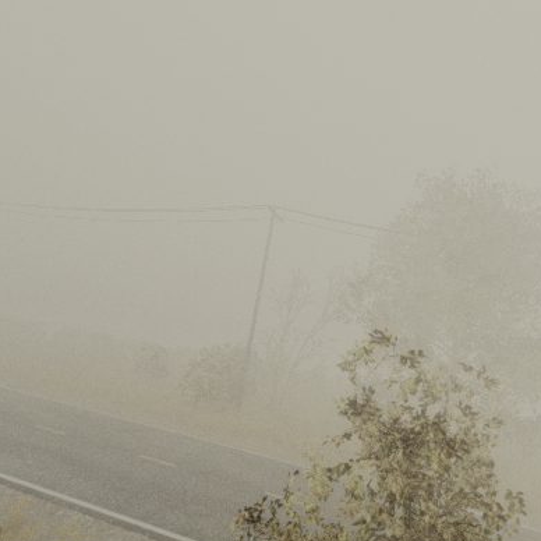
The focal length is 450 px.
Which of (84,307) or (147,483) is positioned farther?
(84,307)

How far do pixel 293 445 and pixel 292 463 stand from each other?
2806mm

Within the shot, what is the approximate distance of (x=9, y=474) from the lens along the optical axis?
14.5 meters

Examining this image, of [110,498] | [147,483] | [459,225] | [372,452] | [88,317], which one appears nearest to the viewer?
[372,452]

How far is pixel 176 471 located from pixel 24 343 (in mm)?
28483

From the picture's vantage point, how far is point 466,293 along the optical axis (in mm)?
18736

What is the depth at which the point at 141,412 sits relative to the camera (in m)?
23.6

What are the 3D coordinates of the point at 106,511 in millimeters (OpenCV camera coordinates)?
(-4463, 6700, 12917)

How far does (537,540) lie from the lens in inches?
543

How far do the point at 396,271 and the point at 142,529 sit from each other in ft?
51.4

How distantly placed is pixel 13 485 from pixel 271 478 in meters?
7.99

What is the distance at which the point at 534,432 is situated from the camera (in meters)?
21.2

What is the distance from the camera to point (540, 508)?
1662 centimetres

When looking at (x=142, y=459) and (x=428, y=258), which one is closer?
(x=142, y=459)

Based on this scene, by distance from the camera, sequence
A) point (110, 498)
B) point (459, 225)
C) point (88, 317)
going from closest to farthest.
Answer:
point (110, 498) → point (459, 225) → point (88, 317)

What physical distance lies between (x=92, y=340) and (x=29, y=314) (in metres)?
34.6

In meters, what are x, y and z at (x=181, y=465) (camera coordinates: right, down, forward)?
(-3.09, 7.03, 16.48)

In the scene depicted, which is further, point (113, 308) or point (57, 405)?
point (113, 308)

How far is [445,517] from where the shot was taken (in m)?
6.13

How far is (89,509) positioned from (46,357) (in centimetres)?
2212

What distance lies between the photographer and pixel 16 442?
16852 millimetres

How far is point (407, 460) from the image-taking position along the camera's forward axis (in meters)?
6.77

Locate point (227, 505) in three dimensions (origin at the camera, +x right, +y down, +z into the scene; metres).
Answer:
(-1.21, 7.17, 13.79)
